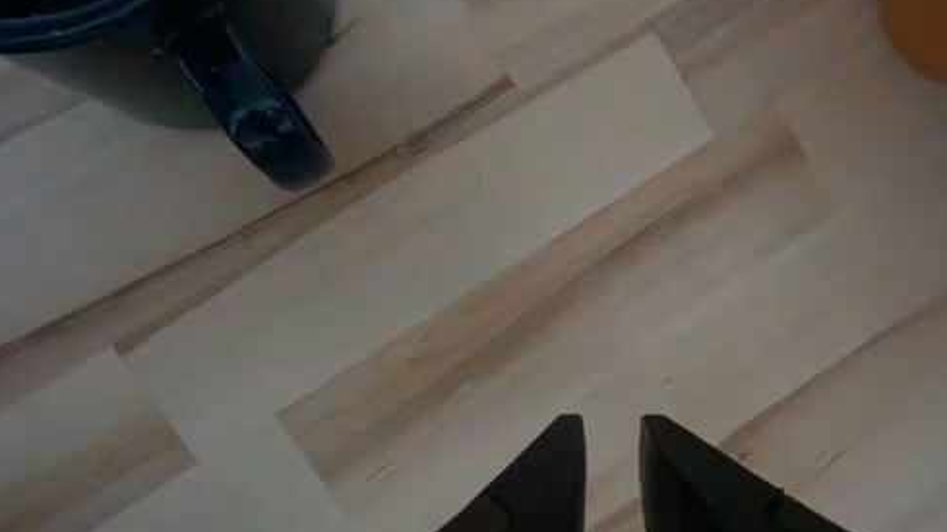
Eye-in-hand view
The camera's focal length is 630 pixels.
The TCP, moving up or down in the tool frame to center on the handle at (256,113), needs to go 6cm up.
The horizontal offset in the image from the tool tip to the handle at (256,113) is 8cm to the left.
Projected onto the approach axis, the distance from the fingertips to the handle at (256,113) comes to 5cm.
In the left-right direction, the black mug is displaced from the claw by 9cm to the left.
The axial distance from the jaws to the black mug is 5cm.
